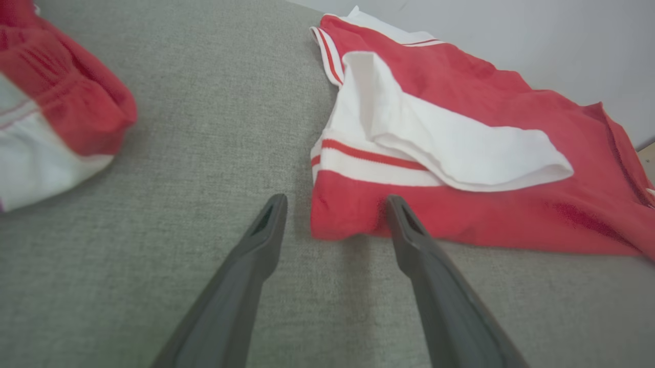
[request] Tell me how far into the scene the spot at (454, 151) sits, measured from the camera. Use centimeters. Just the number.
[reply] 13.5
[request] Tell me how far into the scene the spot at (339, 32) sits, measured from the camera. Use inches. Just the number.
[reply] 8.2
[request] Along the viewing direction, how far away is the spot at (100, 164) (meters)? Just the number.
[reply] 0.090
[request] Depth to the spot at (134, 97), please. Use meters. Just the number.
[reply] 0.121
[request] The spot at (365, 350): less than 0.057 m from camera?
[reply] No.
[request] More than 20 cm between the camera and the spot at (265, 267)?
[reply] No.
